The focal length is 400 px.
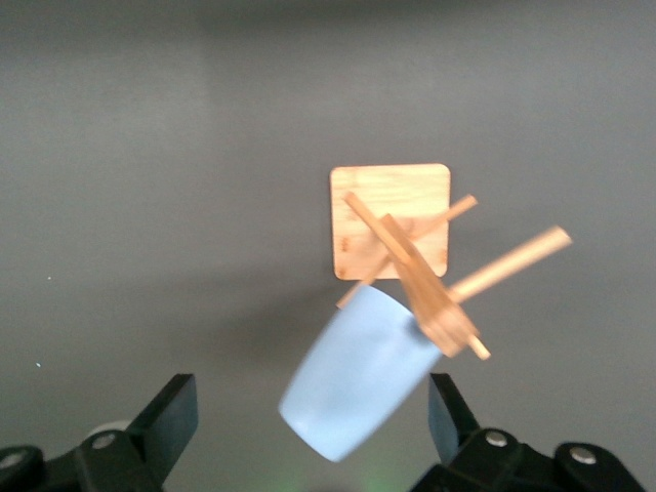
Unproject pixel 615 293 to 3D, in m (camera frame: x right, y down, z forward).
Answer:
(0.428, 0.069, 0.591)

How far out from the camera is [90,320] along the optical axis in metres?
0.611

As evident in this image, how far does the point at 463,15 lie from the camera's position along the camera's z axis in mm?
504

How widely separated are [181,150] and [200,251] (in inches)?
5.76

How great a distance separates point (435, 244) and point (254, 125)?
11.87 inches

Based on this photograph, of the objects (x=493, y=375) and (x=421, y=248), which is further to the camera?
(x=493, y=375)

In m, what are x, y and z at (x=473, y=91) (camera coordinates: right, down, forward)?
(0.190, -0.208, 0.526)

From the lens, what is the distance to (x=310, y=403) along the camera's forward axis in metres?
0.258

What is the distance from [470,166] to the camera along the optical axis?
1.803ft

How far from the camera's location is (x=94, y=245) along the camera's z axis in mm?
583

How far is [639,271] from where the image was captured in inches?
22.90

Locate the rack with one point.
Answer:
(395,220)

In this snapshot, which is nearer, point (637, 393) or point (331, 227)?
point (331, 227)

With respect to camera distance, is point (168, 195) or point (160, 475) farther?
point (168, 195)

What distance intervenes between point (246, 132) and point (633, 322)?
2.107 ft

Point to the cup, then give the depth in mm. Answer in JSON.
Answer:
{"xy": [354, 384], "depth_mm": 256}

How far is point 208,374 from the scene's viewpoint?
2.072ft

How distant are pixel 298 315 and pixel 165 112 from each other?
34.4 cm

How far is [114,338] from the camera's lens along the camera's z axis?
2.029 feet
